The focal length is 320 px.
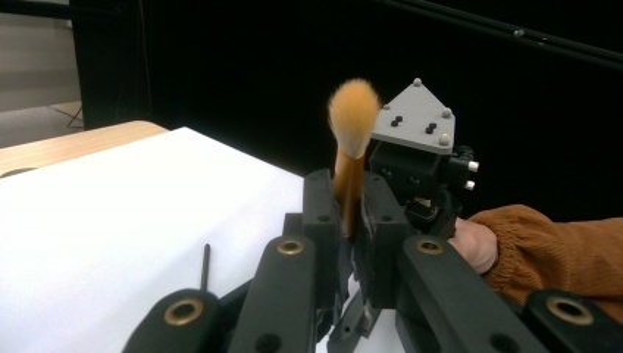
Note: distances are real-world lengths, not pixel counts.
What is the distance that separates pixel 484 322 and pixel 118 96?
4.944 ft

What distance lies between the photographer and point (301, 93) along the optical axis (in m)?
1.123

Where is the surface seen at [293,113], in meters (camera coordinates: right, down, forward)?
(-0.069, -0.228, 1.163)

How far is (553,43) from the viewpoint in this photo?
82.1 centimetres

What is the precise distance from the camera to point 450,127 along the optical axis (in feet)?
0.595

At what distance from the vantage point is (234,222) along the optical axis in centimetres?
38.5

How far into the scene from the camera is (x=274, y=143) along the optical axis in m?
1.238

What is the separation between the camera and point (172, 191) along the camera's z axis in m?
0.407

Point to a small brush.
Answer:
(353,125)

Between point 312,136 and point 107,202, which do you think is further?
point 312,136

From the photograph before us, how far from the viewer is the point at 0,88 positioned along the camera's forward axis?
1246 mm

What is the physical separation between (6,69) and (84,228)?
141.4 cm

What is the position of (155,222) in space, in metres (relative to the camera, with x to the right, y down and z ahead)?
(-0.173, 0.051, 0.349)

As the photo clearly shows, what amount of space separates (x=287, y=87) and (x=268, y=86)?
7.9cm

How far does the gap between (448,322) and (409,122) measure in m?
0.157

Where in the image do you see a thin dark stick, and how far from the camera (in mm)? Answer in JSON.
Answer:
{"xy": [204, 266], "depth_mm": 309}

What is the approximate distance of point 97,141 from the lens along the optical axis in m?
0.504

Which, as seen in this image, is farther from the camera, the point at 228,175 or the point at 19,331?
the point at 228,175

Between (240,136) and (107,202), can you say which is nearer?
(107,202)
